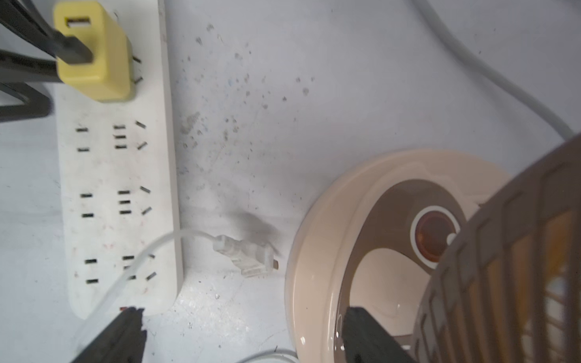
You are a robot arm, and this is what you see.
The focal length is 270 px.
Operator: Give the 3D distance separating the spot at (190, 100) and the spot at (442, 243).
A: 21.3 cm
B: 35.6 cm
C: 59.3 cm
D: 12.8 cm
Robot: A
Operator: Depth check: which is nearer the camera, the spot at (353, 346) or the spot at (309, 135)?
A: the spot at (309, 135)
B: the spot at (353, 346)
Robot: B
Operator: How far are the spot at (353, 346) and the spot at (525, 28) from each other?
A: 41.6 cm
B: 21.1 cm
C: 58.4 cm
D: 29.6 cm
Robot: D
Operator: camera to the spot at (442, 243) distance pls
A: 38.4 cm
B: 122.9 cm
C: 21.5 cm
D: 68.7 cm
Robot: C
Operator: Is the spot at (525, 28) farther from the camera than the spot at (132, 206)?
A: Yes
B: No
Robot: A
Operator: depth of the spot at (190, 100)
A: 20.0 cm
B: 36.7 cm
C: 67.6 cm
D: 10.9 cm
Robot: A
